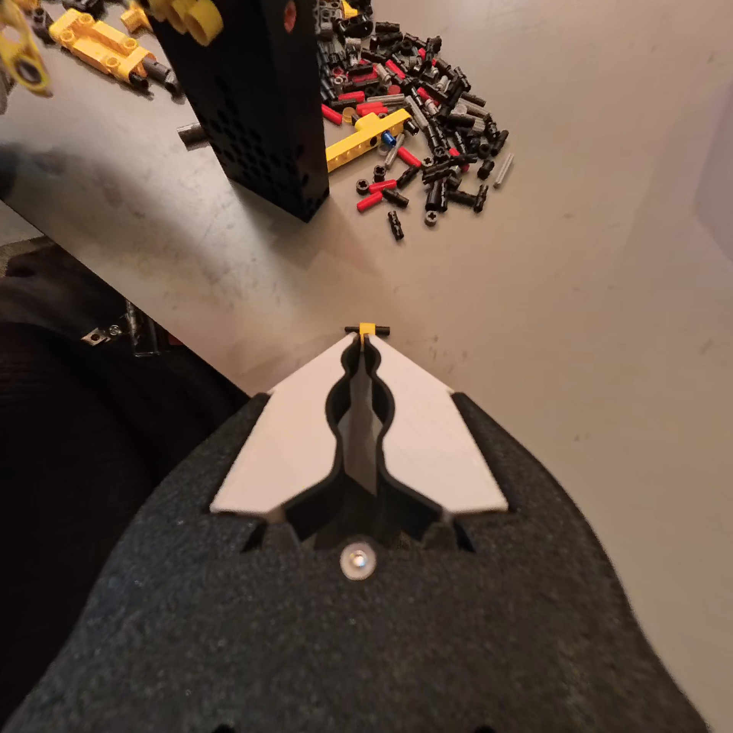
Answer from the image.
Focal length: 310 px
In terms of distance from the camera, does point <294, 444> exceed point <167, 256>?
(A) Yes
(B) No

(B) No

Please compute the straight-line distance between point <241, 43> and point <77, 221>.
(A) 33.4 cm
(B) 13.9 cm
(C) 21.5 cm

(B) 13.9 cm

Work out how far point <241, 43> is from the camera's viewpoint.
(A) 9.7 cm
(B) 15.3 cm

(A) 9.7 cm

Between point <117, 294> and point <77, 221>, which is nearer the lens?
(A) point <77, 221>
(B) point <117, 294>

(A) point <77, 221>

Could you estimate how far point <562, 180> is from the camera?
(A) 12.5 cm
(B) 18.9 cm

(B) 18.9 cm

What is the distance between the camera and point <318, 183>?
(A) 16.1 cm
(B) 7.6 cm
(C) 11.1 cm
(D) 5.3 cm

(A) 16.1 cm

